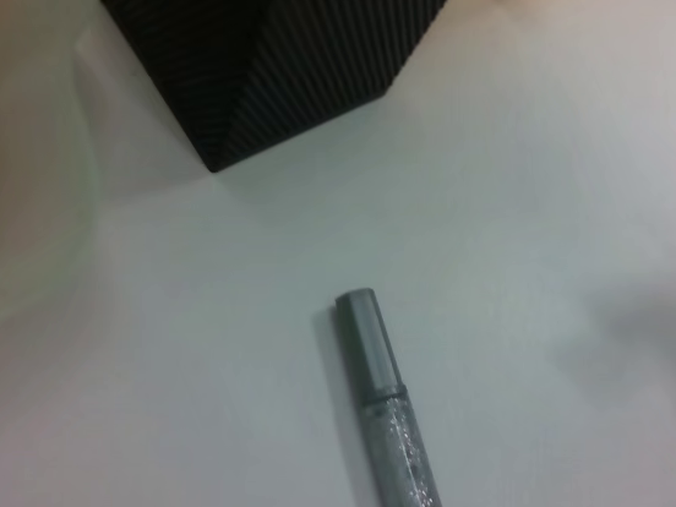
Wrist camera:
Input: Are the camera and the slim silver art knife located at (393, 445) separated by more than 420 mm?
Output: no
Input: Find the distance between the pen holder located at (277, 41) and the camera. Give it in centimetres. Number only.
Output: 17.7
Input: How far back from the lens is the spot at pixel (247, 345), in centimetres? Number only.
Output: 21.5
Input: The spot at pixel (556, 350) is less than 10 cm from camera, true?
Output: no
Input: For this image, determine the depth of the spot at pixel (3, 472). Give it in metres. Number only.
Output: 0.185
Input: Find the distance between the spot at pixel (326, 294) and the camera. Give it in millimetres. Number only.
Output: 229
